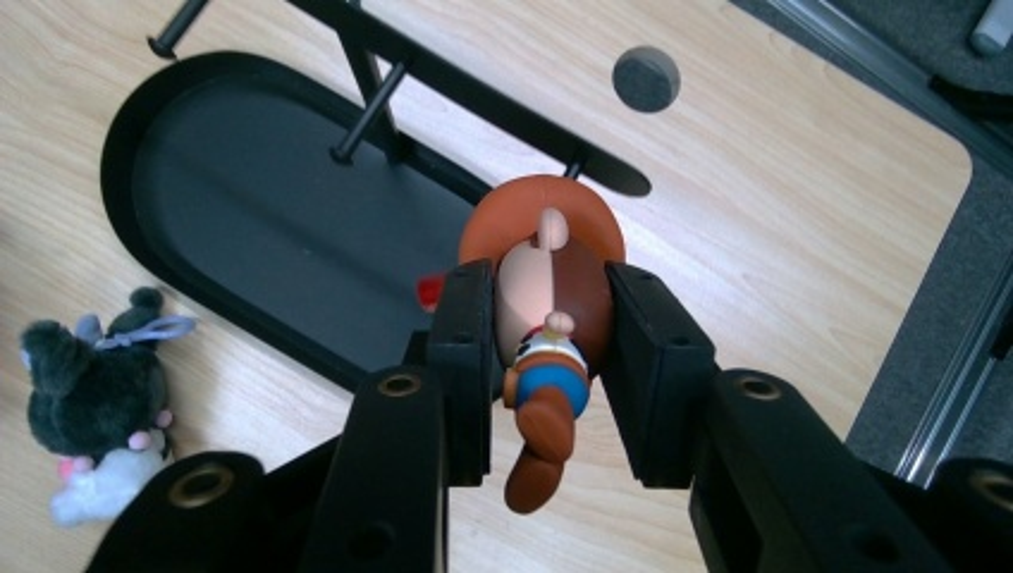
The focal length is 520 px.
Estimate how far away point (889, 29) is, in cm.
115.8
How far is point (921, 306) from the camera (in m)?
1.088
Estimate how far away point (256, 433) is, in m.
0.335
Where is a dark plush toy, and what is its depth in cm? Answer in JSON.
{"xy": [99, 397], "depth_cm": 27.3}
